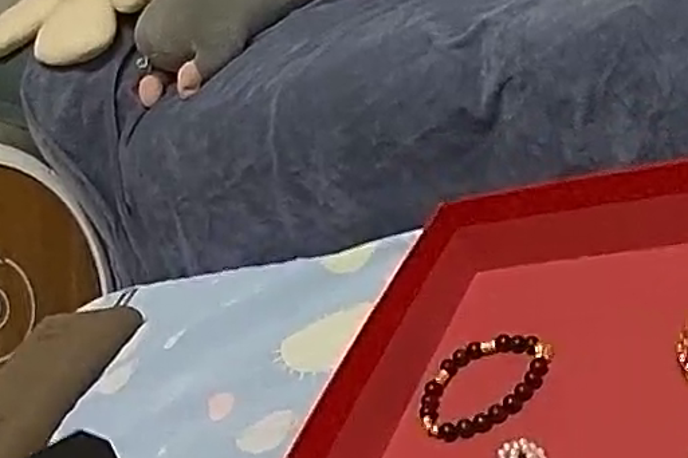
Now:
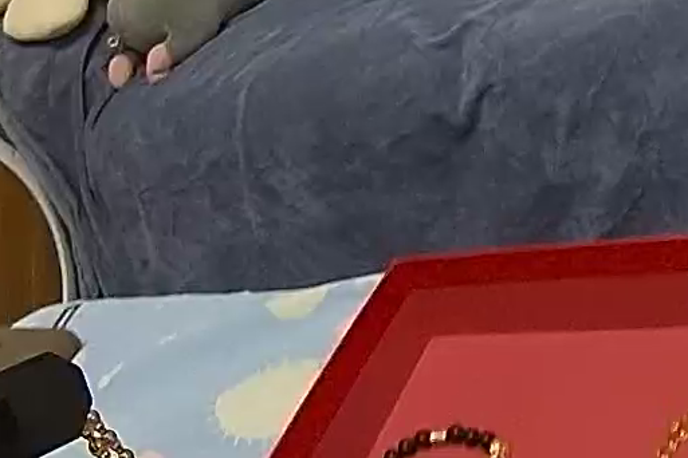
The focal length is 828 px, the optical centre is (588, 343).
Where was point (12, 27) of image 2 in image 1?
[43, 53]
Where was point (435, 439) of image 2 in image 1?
[485, 349]
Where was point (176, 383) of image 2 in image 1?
[238, 340]
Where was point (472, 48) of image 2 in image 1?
[490, 46]
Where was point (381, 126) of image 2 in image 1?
[408, 123]
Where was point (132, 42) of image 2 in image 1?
[160, 62]
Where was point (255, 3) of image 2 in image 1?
[278, 20]
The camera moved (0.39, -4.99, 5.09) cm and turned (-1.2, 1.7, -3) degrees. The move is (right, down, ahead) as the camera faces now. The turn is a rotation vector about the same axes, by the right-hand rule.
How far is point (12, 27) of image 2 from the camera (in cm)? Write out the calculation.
In image 1: (43, 53)
Lens distortion: too large to triangulate
Depth: about 100.0 cm
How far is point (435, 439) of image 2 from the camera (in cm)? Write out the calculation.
In image 1: (485, 349)
Lens distortion: small
Without the rotation = (485, 349) rotated by (1.2, -1.7, 3) degrees = (460, 326)
Shift in y = 326 - 439 = -113 px
Pixels from centre = 326 - 343 = -17 px
Depth = (focal length * move down - pixels from centre * move ahead) / shift = (828 * (-4.99) - (-17) * 5.09) / (-113) = (-4131.72 - (-86.53)) / (-113) = -4045.19 / (-113) = 35.8 cm
